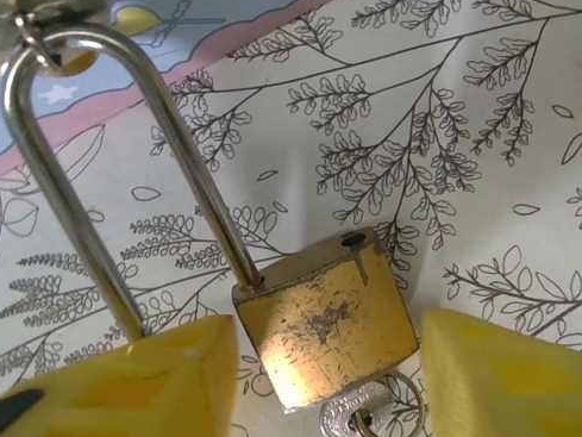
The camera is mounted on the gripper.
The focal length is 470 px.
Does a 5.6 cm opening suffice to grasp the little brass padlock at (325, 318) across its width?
yes
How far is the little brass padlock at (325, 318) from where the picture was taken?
8.6 cm.
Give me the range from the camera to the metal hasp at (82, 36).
Close to 7.0 cm.
